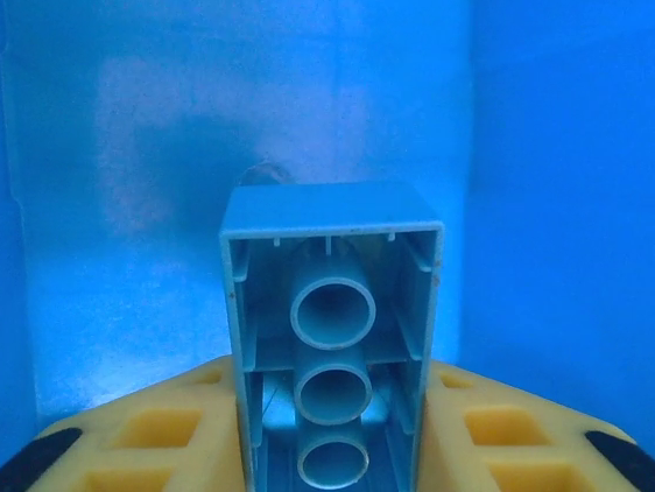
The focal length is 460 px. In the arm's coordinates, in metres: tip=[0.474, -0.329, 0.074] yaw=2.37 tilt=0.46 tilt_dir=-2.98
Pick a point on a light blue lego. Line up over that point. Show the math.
Light blue lego: at (331, 248)
Spot straight below the gripper: (331, 385)
Error right in the picture ≈ -0.004 m
Error up in the picture ≈ 0.030 m
Picture right, in the arm's axes = (cos(yaw), sin(yaw)) = (cos(2.37), sin(2.37)) = (-0.717, 0.697)
Picture up, in the arm's axes = (-sin(yaw), cos(yaw)) = (-0.697, -0.717)
Move = error right · picture right + error up · picture up = -0.004 · (-0.717, 0.697) + 0.030 · (-0.697, -0.717) = (-0.018, -0.024) m
Goal = tip + move = (0.474, -0.329) + (-0.018, -0.024) = (0.456, -0.353) m
Length of the move = √((-0.018)² + (-0.024)²) = 0.030 m
Lined up before moving (within 0.02 m)? 0.030 ≥ 0.02, so no
